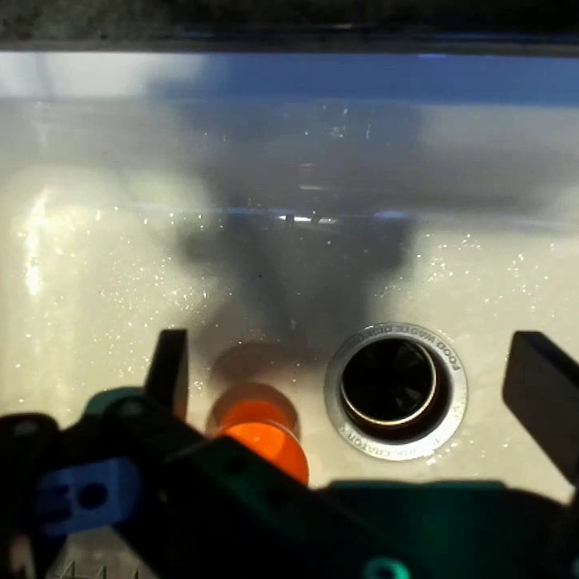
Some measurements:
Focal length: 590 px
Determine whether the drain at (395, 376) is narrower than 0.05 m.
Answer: no
